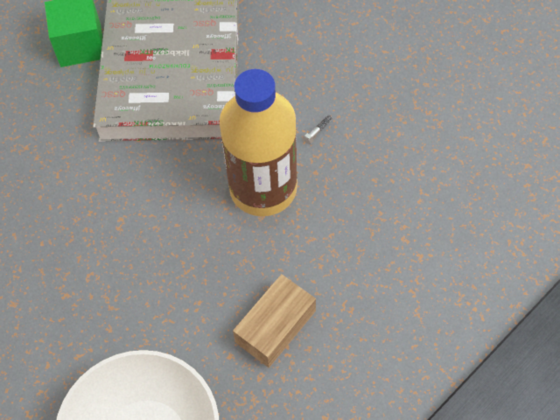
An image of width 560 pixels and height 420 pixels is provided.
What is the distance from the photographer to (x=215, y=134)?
0.812 metres

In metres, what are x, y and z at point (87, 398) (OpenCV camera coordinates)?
(-0.145, 0.142, 0.681)

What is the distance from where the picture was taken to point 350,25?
0.874 meters

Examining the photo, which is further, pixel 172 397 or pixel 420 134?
pixel 420 134

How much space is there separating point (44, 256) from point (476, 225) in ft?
1.205

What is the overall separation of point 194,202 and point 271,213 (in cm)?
6.9

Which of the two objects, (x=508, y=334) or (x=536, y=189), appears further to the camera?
(x=536, y=189)

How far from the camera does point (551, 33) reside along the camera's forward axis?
863 millimetres

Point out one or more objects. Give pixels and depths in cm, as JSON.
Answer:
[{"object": "bolt", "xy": [317, 129], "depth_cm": 80.9}, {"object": "block", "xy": [74, 31], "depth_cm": 82.4}]

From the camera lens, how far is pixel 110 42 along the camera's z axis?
0.841m

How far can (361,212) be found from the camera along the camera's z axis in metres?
0.777

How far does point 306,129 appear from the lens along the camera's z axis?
0.819 meters

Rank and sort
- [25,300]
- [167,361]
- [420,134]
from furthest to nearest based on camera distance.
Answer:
[420,134], [25,300], [167,361]

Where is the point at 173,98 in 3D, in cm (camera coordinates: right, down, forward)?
(-9.5, -10.0, 80.9)

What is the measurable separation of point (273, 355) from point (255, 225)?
0.407 feet

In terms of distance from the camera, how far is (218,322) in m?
0.733

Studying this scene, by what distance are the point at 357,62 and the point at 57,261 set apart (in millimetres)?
331

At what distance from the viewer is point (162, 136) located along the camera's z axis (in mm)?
816
